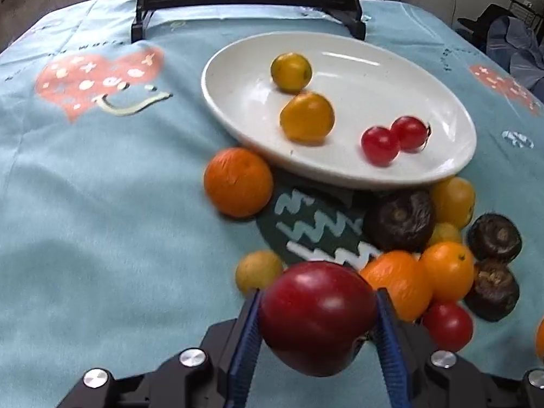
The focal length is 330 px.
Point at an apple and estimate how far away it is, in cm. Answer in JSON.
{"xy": [318, 313], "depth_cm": 9.4}
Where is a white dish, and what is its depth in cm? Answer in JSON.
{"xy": [372, 85], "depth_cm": 35.5}
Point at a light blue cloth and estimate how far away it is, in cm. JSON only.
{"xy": [77, 247], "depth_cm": 16.6}
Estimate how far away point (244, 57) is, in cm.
31.2
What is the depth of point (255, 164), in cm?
20.3
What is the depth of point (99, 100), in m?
0.26
